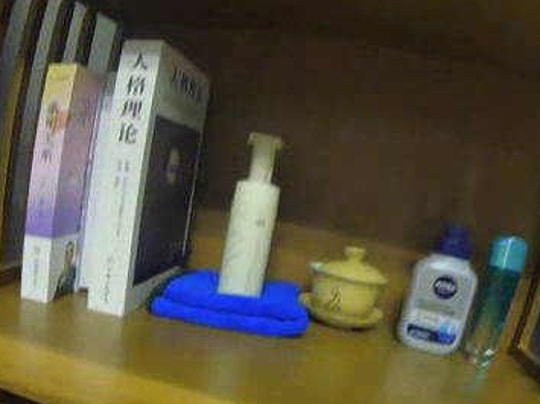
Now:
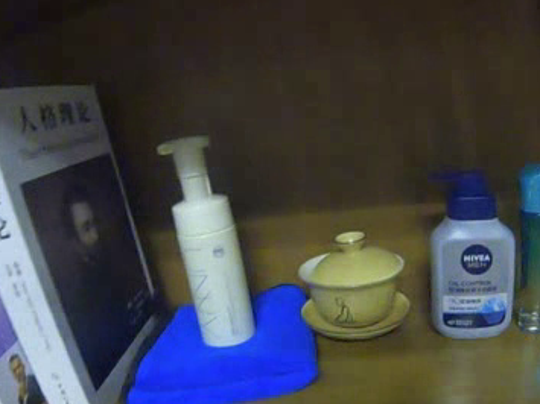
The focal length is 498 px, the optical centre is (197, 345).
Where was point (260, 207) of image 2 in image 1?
[289, 214]
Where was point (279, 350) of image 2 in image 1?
[282, 305]
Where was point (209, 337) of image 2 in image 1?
[224, 287]
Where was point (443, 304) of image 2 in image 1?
[410, 316]
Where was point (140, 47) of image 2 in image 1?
[258, 69]
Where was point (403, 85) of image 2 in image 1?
[434, 158]
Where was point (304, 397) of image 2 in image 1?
[291, 343]
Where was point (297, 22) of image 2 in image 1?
[379, 90]
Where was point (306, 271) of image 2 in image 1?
[314, 265]
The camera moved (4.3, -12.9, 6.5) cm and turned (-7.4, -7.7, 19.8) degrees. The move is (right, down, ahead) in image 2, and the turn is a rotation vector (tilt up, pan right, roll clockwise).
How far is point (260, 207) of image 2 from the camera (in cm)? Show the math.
Same point in image 1: (289, 214)
Lens distortion: too large to triangulate
Depth ≈ 41.7 cm
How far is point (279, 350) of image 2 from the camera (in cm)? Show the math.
Same point in image 1: (282, 305)
Lens distortion: too large to triangulate
Depth ≈ 34.2 cm
